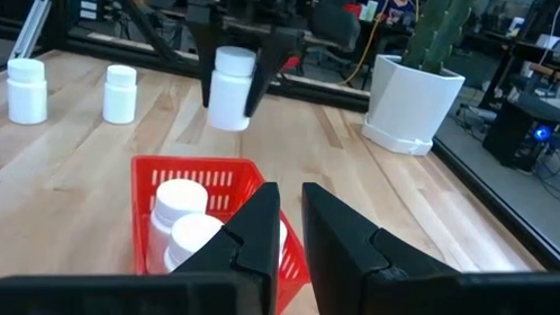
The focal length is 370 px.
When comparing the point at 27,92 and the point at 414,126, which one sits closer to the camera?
the point at 27,92

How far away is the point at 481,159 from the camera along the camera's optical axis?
10.313 feet

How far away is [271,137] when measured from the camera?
566 mm

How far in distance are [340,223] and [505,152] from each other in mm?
3567

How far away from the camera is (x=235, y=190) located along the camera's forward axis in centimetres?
36.4

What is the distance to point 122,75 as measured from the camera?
460 millimetres

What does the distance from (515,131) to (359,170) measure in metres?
3.080

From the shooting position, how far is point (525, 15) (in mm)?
3560

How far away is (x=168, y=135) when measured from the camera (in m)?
0.491

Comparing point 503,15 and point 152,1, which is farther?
point 503,15

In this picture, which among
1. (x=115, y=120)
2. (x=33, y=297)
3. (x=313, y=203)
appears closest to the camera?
(x=33, y=297)

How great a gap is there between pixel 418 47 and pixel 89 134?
0.508m

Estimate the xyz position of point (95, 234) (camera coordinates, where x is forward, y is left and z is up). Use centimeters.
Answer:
(30.4, 15.7, -6.5)

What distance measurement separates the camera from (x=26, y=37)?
23.74 inches

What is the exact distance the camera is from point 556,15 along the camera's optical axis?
3407 mm

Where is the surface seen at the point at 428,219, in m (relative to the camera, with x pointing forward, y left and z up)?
(0.464, -0.184, -0.077)

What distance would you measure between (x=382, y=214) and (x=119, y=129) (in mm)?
352
